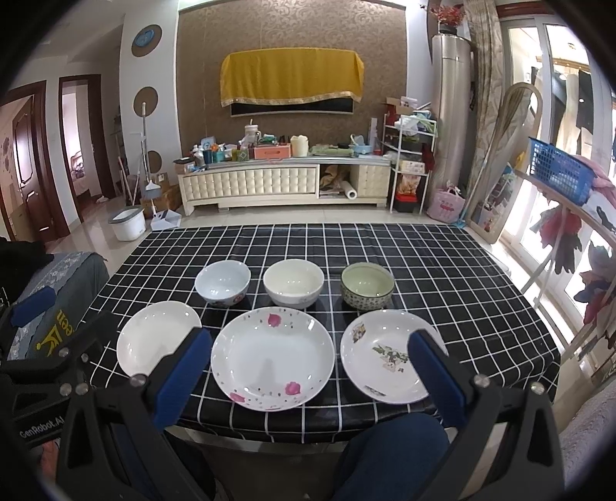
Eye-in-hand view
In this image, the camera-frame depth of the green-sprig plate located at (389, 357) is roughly 34 cm.
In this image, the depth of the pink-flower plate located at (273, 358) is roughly 34 cm.
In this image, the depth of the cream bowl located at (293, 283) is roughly 47 cm.
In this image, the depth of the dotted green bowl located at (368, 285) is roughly 47 cm.
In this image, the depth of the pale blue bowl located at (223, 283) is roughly 46 cm.
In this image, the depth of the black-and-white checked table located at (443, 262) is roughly 56 cm.
